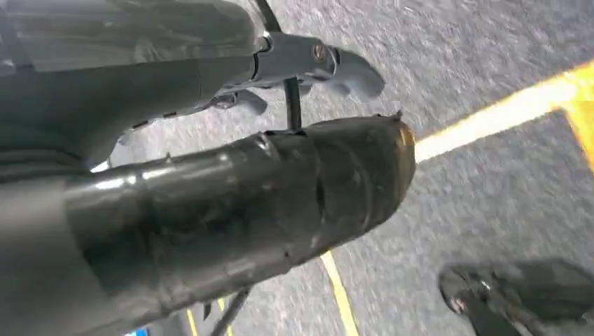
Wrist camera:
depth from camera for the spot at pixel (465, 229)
23.4 inches.
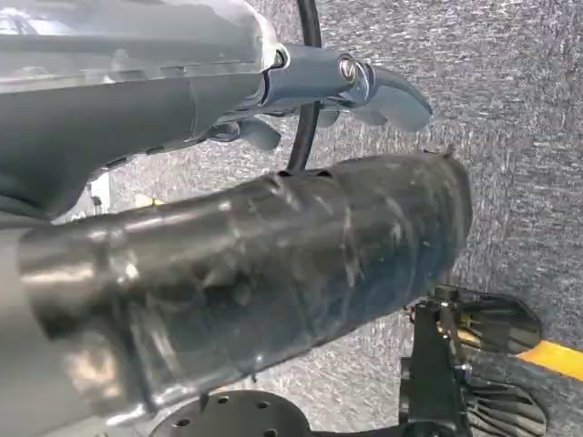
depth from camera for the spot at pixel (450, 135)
24.8 inches.
